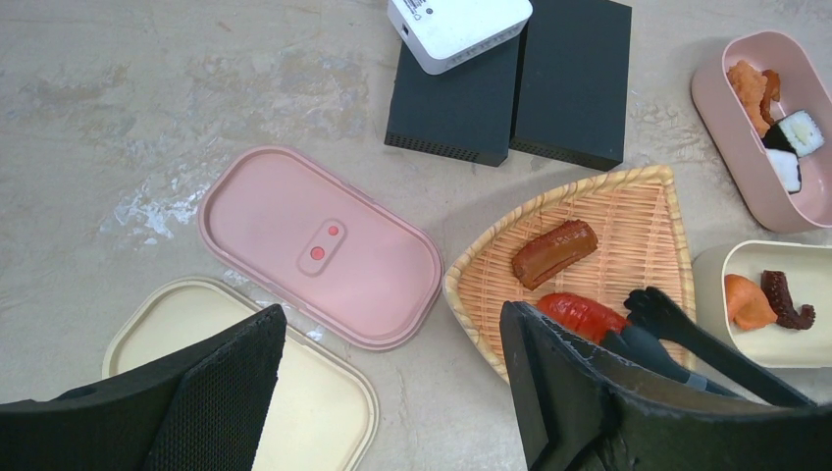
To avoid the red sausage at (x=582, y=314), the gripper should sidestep left.
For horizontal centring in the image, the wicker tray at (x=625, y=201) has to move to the left.
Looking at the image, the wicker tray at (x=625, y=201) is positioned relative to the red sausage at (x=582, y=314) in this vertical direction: up.
